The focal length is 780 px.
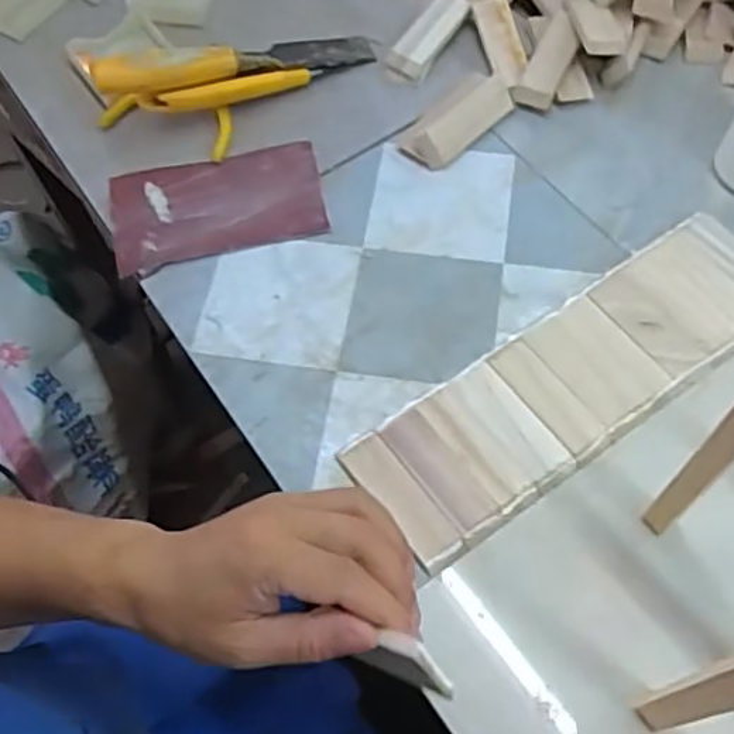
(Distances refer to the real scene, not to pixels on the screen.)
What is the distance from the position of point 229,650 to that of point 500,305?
29.7cm

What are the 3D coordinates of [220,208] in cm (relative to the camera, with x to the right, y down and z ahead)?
(-11.2, -12.2, 60.0)

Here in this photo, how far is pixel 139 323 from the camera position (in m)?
0.99

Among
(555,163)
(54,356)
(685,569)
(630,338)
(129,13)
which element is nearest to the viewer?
(685,569)

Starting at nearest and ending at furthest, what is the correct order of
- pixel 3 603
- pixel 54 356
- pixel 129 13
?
pixel 3 603 < pixel 129 13 < pixel 54 356

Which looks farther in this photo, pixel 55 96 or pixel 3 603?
pixel 55 96

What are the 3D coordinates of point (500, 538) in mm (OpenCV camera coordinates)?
(82, 105, 482)

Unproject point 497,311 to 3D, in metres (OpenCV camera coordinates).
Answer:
(0.091, -0.039, 0.546)

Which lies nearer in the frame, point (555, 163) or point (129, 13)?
point (555, 163)

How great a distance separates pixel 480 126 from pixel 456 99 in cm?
3.2

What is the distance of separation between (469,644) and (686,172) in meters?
0.39

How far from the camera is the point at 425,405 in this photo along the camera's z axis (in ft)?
1.69

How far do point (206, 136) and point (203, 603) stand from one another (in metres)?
0.41

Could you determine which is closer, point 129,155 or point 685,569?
point 685,569

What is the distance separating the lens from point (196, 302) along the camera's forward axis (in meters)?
0.56

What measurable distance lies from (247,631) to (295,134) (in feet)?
1.34

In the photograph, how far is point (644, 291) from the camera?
547 mm

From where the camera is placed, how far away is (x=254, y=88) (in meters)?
0.64

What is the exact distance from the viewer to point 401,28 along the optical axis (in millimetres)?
672

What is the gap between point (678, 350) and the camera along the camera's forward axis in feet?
1.71

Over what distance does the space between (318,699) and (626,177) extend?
0.44 m

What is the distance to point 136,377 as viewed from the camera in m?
1.00

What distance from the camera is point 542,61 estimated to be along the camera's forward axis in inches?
25.05
